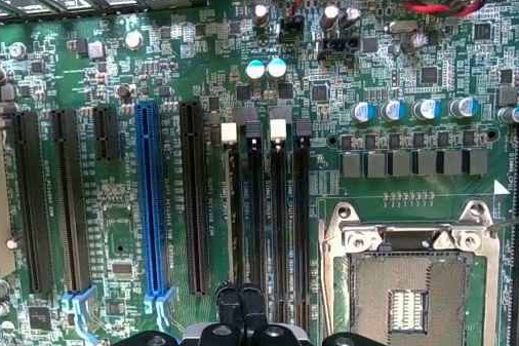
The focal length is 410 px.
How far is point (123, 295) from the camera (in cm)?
20.4
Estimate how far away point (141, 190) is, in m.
0.19
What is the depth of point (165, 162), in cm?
19.2
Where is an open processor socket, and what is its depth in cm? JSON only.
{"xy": [408, 297], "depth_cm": 18.4}
